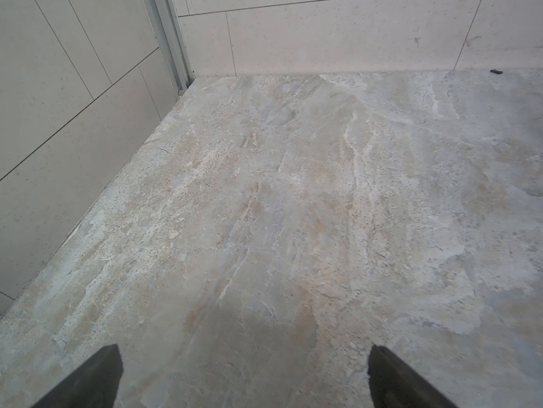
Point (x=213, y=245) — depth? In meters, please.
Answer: Roughly 0.206 metres.
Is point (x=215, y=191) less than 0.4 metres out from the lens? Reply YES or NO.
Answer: YES
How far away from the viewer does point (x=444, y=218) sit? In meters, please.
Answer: 0.206 metres, roughly.
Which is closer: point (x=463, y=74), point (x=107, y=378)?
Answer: Point (x=107, y=378) is nearer the lens.
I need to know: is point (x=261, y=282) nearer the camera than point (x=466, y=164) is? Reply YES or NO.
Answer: YES
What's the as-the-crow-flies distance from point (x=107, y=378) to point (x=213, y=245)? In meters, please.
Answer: It's about 0.131 metres.
